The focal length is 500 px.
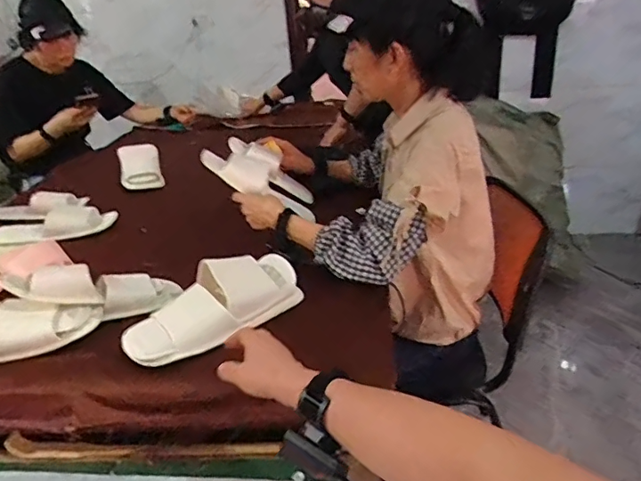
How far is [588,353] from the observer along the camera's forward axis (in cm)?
172.7

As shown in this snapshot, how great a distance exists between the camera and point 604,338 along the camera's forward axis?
1797mm

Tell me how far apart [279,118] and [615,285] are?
1616mm

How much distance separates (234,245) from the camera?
100.5cm

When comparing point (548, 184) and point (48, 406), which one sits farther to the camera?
point (548, 184)

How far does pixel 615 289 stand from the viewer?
6.751 feet

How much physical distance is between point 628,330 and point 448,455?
1811mm

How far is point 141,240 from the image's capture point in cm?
112.7

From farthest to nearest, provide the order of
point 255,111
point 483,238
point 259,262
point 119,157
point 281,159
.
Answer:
point 255,111, point 119,157, point 281,159, point 483,238, point 259,262

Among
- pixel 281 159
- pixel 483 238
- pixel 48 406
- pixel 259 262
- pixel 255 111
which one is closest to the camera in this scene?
pixel 48 406

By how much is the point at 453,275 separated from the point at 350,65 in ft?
1.59

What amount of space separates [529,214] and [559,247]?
3.683 ft

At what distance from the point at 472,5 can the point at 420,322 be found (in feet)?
5.33

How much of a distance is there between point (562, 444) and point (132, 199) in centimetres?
144.8

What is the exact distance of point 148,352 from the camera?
705 millimetres

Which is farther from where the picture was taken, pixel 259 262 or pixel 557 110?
pixel 557 110

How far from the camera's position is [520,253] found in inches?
46.75

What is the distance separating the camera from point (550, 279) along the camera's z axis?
1.98 m

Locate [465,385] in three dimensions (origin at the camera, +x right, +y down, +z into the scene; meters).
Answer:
(0.324, 0.323, 1.089)

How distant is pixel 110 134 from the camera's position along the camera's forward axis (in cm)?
215.0

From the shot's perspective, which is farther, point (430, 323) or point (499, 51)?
point (499, 51)

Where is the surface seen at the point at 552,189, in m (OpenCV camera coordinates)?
(1.054, -0.233, 2.183)

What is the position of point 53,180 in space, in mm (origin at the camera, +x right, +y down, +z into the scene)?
(-747, -169, 1468)
